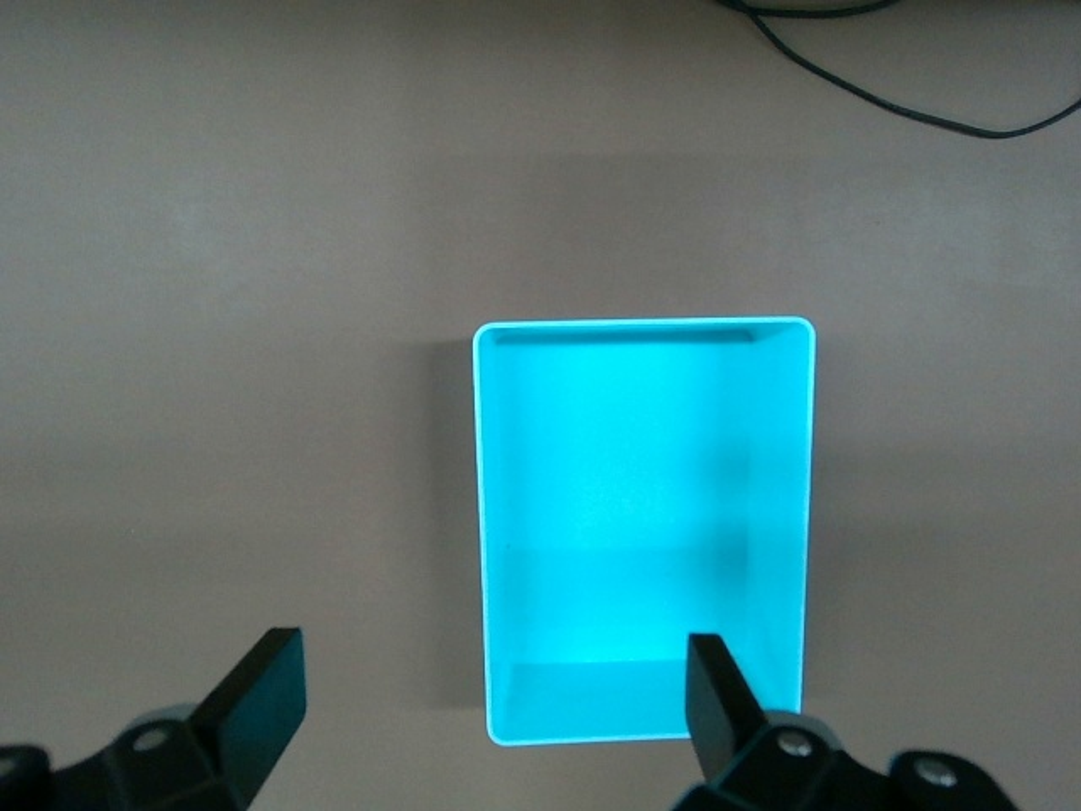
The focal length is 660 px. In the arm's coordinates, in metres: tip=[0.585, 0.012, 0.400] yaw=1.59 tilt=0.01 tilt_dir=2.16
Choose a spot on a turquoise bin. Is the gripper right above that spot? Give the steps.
Turquoise bin: at (644, 446)
Where the gripper would land: (522, 428)
Offset right in the image ~ 0.104 m
Offset up in the image ~ -0.018 m
Image right, in the arm's axes = (cos(yaw), sin(yaw)) = (cos(1.59), sin(1.59)) = (-0.019, 1.000)
Image up, in the arm's axes = (-sin(yaw), cos(yaw)) = (-1.000, -0.019)
Move = offset right * image right + offset up * image up = 0.104 * (-0.019, 1.000) + (-0.018) * (-1.000, -0.019) = (0.016, 0.104) m
Target = tip + move = (0.585, 0.012) + (0.016, 0.104) = (0.601, 0.116) m
Distance to move = sqrt(0.016**2 + 0.104**2) = 0.105 m
Lined up (within 0.02 m)? 0.105 >= 0.02, so no
